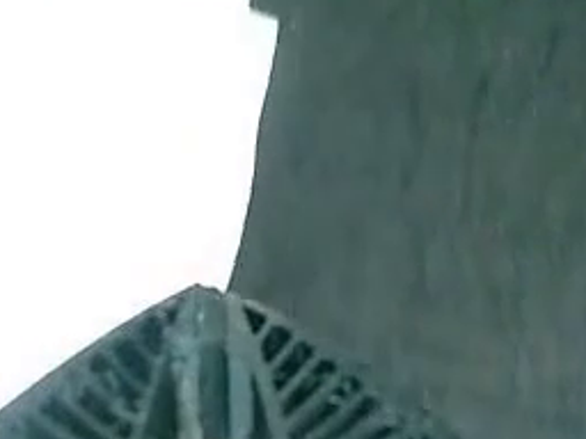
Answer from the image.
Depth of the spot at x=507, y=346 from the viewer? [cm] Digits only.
21.1
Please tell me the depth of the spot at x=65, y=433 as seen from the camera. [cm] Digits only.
10.3
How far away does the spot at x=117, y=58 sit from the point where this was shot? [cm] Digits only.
20.3
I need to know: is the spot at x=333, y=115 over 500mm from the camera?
no
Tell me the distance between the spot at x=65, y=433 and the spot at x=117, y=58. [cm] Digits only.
11.3
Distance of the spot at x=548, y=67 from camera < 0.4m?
yes
